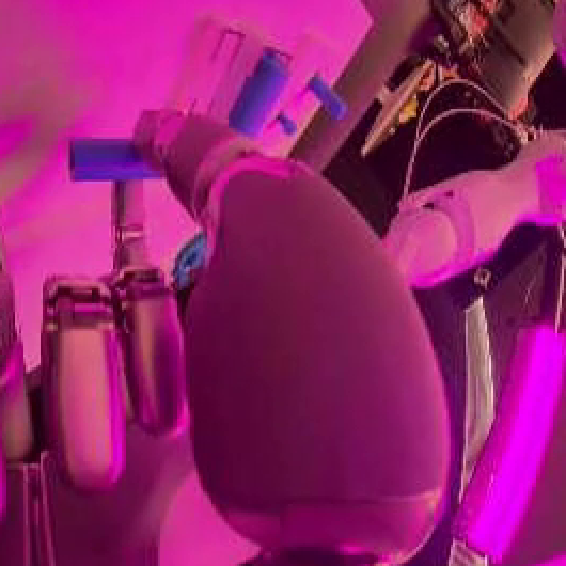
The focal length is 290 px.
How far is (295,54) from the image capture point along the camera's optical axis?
22.0cm

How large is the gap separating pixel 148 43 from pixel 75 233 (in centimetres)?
11.3

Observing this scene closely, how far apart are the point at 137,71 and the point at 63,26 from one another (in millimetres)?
47

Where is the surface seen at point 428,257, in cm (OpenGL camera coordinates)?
(20.5, 2.4, -38.8)

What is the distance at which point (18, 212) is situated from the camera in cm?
10.0

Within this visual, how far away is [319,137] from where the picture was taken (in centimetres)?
50.2

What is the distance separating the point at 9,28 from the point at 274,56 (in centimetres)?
15.1

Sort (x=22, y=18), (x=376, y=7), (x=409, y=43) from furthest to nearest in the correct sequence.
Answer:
(x=409, y=43) → (x=376, y=7) → (x=22, y=18)

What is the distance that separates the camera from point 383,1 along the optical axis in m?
0.289

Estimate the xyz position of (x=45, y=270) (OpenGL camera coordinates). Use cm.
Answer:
(-16.0, 0.4, -14.8)

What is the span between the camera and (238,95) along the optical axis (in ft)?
0.564

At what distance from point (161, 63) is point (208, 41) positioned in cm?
2.9

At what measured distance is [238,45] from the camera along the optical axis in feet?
0.462

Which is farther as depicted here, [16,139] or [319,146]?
[319,146]

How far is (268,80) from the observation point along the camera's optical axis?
164 millimetres

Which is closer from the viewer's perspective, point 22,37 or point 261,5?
point 22,37

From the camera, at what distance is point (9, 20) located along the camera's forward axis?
0.046m
